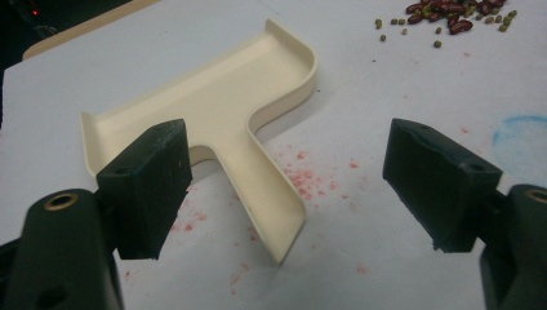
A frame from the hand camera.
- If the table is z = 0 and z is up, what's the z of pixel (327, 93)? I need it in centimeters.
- 0.0 cm.
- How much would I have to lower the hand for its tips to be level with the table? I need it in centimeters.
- 6.0 cm.
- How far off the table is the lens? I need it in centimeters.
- 14.4 cm.
